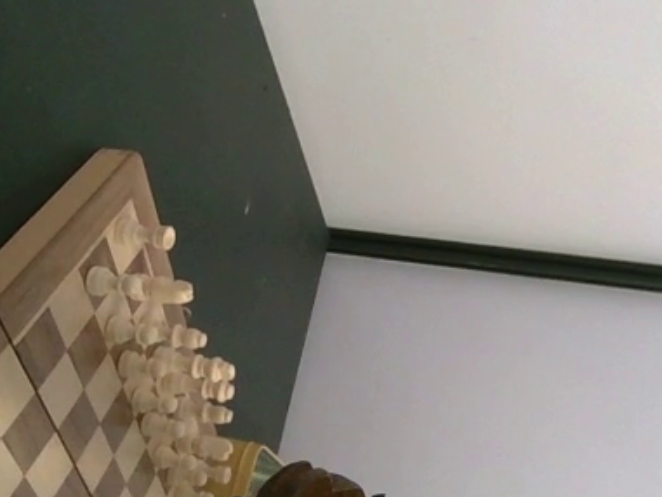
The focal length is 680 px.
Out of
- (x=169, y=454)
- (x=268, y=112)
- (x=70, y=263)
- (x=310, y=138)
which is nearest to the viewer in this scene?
(x=70, y=263)

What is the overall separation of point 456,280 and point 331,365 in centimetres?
21.6

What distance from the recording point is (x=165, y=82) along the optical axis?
0.47 metres

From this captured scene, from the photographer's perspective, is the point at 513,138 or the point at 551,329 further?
the point at 551,329

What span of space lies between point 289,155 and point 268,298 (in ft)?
0.52

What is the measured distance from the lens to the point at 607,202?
0.82 meters

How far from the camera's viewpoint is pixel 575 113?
0.70 metres

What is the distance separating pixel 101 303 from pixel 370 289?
64.7cm

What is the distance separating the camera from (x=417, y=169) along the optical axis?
840mm

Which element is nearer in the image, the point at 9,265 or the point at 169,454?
the point at 9,265

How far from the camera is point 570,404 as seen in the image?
2.871ft

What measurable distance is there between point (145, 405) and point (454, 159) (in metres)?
0.51

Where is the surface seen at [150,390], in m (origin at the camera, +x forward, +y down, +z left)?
(0.425, 0.090, 0.115)

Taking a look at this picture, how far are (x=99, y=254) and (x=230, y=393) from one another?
140mm

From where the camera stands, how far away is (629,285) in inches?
36.57

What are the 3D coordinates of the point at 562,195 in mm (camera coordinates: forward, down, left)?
(828, -62, -274)

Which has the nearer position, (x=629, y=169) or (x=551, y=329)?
(x=629, y=169)

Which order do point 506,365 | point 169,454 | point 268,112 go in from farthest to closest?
point 506,365 → point 268,112 → point 169,454

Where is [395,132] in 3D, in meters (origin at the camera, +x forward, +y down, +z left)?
(0.787, -0.129, -0.072)

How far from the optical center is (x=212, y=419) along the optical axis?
474 millimetres

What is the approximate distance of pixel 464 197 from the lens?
0.87 metres

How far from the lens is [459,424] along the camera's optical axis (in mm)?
881

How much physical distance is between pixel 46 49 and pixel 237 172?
0.28 m
